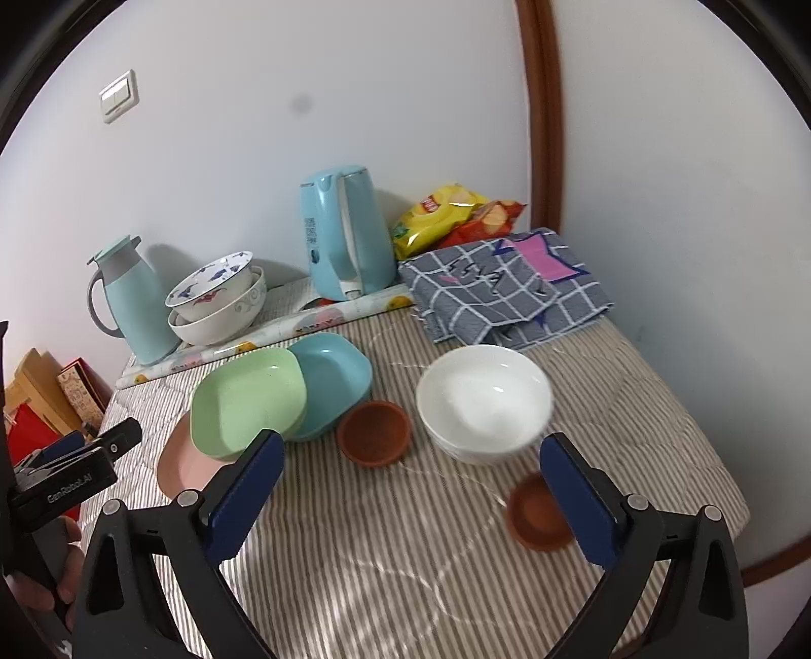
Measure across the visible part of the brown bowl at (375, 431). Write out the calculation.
Real size ~ 7.1 cm
Edges: (337, 433), (410, 433)
Size in the image = 410 - 337 = 73 px
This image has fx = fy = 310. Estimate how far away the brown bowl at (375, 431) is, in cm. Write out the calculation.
Depth = focal length * real size / size in the image = 310 * 7.1 / 73 = 30.2 cm
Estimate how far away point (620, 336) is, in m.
0.377
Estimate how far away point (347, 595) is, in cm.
19.7
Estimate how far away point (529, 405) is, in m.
0.277
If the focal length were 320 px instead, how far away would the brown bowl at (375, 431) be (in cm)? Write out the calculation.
Depth = focal length * real size / size in the image = 320 * 7.1 / 73 = 31.1 cm
